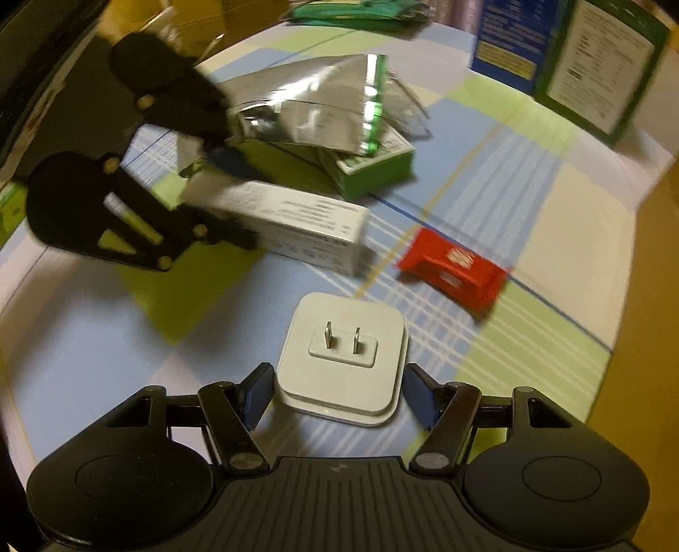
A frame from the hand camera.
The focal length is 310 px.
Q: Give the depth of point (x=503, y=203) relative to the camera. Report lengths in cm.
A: 21.7 centimetres
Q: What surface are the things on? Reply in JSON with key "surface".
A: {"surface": "table with a checked cloth"}
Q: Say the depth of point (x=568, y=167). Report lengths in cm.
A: 23.5 centimetres
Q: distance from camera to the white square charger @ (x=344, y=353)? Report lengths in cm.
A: 13.8 centimetres
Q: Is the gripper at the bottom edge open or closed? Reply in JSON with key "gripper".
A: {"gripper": "open"}
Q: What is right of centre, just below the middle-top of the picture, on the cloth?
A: A small red wrapped packet
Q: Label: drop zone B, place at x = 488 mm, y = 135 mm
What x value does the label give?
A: The label gives an x value of 488 mm.
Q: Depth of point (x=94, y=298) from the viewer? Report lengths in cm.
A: 20.5 centimetres
